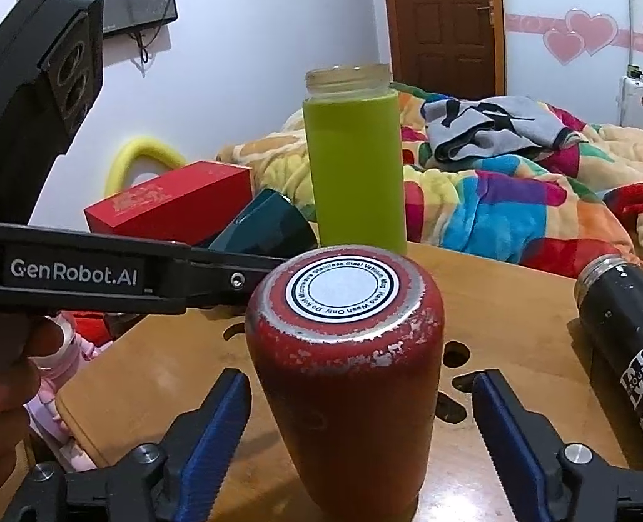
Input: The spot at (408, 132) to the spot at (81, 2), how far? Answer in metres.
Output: About 1.023 metres apart.
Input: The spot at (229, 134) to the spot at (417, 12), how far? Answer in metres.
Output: Just about 1.834 metres.
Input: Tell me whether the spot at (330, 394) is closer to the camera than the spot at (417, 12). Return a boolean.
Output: True
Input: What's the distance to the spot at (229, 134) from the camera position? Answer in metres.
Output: Close to 1.705 metres.
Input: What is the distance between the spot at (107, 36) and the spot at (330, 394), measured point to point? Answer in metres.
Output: My estimate is 1.440 metres.
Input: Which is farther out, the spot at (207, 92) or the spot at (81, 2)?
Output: The spot at (207, 92) is the farther one.
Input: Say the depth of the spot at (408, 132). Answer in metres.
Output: About 1.019 metres.
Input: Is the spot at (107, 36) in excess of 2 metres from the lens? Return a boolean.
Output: False
